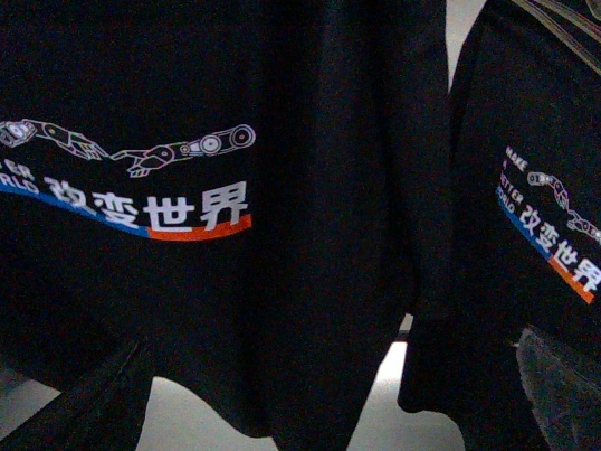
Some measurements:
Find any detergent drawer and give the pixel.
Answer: No detergent drawer in view, so I can't say.
At which pixel can you see any clothes, and how far away, in m?
Answer: <121, 180>, 0.291 m
